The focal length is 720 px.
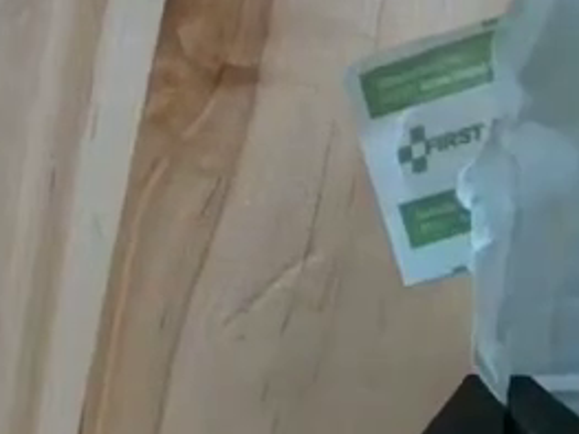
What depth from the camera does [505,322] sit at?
0.360ft

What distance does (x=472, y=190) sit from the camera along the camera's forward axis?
0.112 meters

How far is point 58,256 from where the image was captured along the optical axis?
0.128 meters

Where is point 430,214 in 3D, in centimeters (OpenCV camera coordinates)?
(2.3, 0.0, 11.4)

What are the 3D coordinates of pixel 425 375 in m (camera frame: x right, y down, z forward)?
(0.023, 0.026, 0.116)

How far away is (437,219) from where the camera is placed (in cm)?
11.4

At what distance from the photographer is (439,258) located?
0.113 metres

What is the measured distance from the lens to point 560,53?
110mm

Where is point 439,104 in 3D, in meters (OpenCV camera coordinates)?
(0.024, -0.018, 0.115)

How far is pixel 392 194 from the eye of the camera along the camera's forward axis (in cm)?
11.6

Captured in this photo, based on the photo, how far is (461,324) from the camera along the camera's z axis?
11.4cm

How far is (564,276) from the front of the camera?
108 mm
